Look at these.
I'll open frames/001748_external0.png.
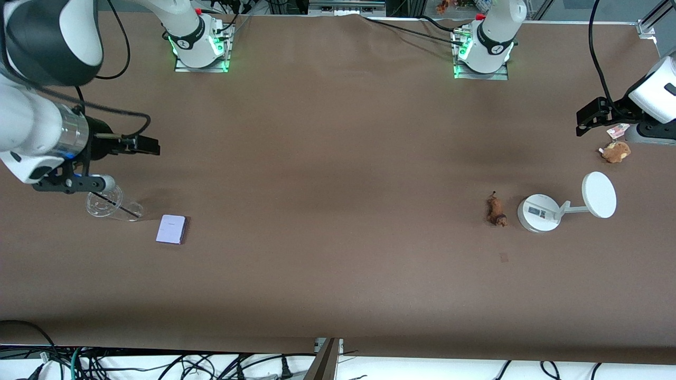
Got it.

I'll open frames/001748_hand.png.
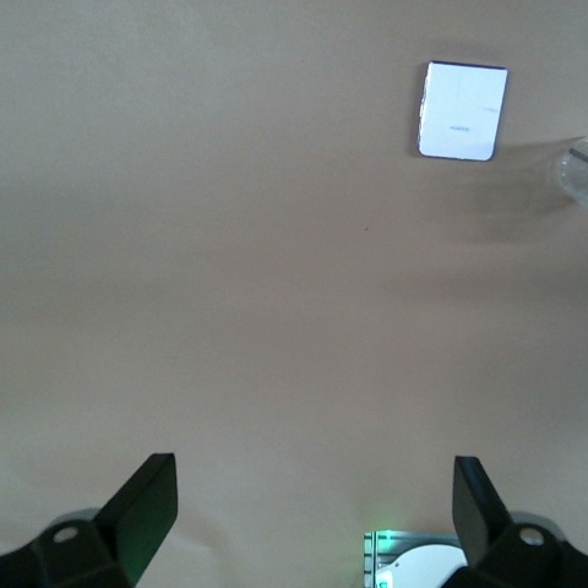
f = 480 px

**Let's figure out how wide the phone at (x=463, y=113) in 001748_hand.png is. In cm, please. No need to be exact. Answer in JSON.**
{"answer_cm": 8}

